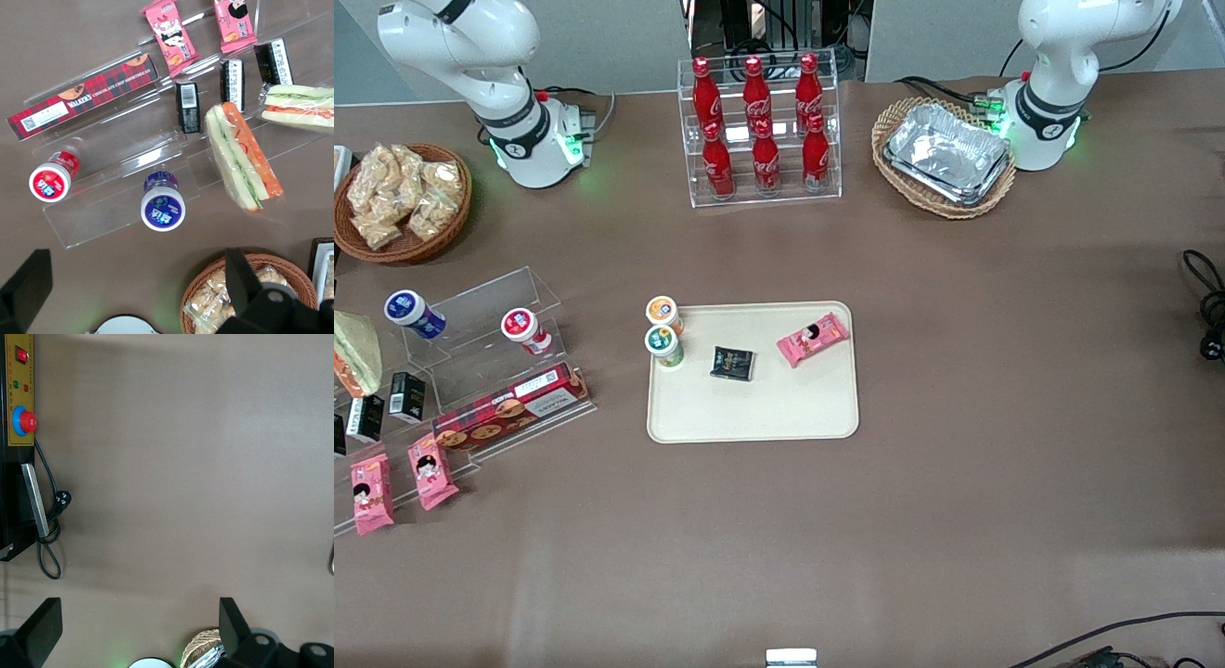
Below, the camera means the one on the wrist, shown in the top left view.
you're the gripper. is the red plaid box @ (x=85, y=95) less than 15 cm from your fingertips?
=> No
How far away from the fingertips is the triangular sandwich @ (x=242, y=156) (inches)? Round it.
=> Approximately 10 in
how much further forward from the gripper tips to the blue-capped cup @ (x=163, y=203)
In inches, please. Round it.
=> Approximately 8 in
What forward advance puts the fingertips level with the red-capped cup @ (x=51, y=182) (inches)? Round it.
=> Approximately 10 in
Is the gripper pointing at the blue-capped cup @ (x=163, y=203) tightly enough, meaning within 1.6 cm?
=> No
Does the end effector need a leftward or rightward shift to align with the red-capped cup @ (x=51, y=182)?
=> Left
